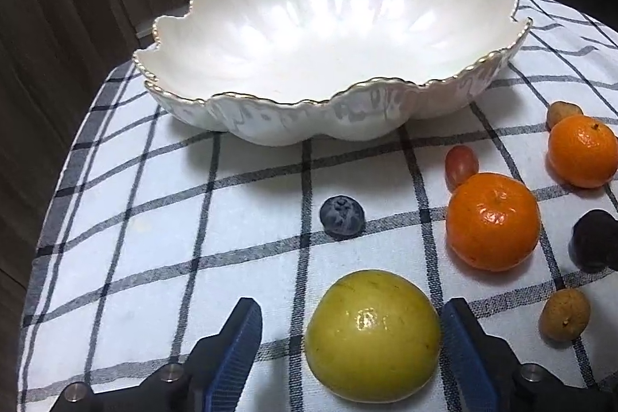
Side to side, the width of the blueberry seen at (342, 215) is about two centimetres.
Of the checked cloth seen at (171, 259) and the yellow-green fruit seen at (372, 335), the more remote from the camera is the checked cloth.
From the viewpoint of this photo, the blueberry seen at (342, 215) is seventeen centimetres away.
